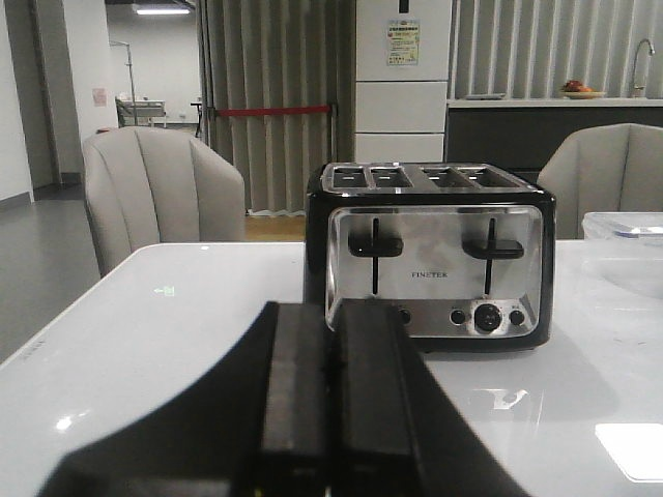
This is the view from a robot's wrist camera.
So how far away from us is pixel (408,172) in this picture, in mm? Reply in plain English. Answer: From the lens, pixel (408,172) is about 644 mm away.
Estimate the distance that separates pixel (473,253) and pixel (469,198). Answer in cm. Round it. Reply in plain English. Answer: A straight line from pixel (473,253) to pixel (469,198) would be 5 cm long.
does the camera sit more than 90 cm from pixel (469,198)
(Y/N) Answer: N
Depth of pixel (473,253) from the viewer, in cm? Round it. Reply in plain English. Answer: In camera coordinates, pixel (473,253) has a depth of 49 cm.
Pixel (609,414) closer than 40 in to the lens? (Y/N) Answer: Y
